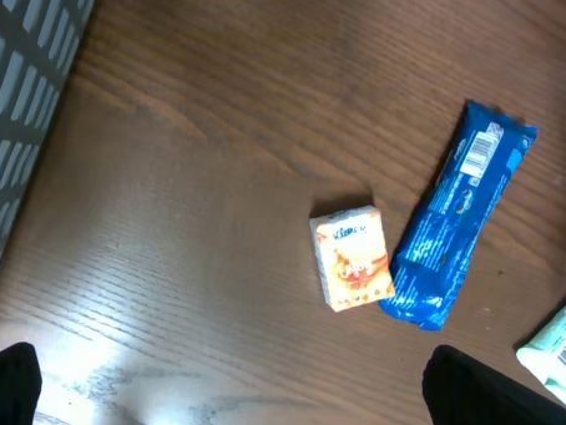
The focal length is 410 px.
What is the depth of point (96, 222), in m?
0.314
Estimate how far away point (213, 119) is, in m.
0.317
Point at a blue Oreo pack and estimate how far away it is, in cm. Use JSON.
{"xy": [494, 142], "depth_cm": 31.8}
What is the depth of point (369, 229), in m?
0.315
